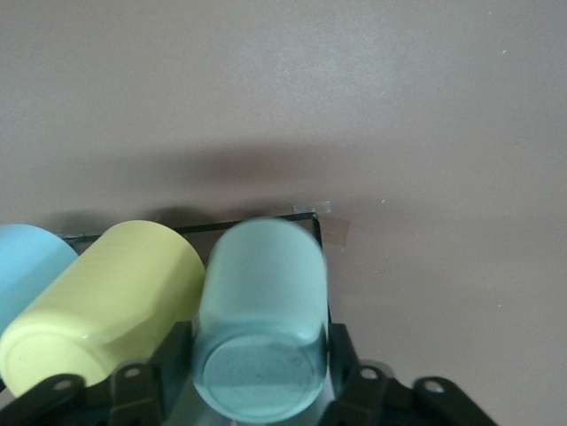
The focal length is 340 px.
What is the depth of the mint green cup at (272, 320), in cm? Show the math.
Real size ≈ 5.4 cm
Endpoints: (198, 319), (328, 322)
Size in pixels = √((328 - 198)² + (322 - 319)²) = 130 px
Depth = focal length · real size / size in pixels = 340 · 5.4 / 130 = 14.1 cm
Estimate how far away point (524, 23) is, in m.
0.243
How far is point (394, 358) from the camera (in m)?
0.326
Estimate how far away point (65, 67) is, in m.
0.250
